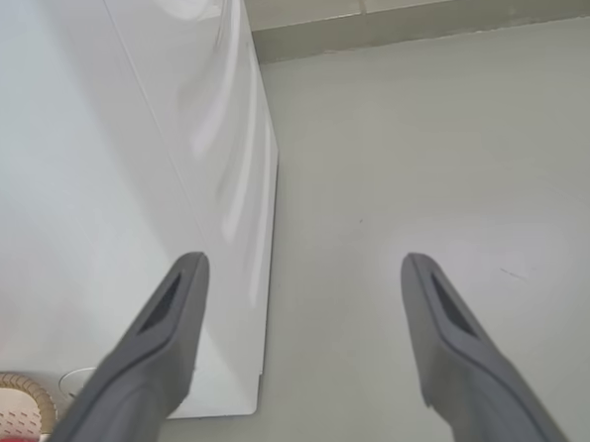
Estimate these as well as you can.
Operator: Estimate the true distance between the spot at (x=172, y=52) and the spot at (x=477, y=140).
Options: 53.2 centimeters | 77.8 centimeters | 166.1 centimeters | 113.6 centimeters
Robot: 53.2 centimeters
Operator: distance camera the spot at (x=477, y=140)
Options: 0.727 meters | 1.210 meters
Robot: 0.727 meters
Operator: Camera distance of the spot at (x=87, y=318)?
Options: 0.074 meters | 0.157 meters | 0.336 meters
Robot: 0.336 meters
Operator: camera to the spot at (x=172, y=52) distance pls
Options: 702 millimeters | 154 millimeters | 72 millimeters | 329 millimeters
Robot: 329 millimeters
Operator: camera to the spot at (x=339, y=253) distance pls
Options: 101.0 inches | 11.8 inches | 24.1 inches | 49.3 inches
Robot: 24.1 inches
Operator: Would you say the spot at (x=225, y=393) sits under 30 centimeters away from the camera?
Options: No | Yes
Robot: No
